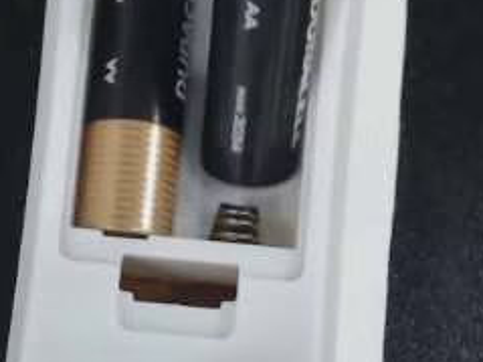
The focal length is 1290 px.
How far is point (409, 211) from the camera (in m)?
0.190
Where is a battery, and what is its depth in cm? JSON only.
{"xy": [138, 75], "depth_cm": 17.5}
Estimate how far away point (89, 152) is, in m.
0.176
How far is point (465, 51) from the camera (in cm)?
19.3
